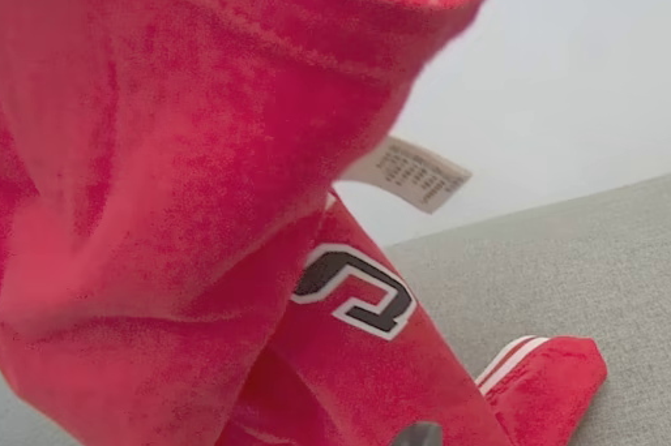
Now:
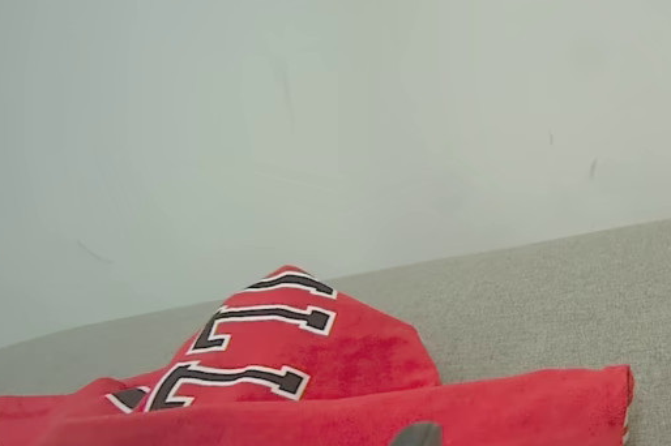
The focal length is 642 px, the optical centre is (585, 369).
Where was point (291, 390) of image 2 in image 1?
hidden
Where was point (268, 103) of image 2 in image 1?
hidden
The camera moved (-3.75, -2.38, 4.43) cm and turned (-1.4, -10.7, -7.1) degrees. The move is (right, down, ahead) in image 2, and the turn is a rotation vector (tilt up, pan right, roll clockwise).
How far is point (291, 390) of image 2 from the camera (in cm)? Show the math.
Same point in image 1: hidden, so can't triangulate
Depth by eye ≈ 25.2 cm
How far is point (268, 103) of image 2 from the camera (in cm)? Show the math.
Same point in image 1: hidden, so can't triangulate
Depth by eye ≈ 58.2 cm
